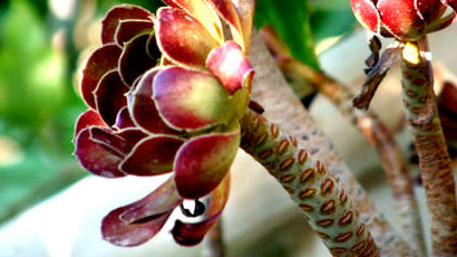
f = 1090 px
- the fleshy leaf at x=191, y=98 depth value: 0.391 meters
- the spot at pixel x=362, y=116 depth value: 0.655 meters
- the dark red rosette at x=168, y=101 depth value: 0.386 meters
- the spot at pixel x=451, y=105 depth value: 0.601 meters
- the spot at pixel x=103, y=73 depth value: 0.443 meters
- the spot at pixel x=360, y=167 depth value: 0.749 meters
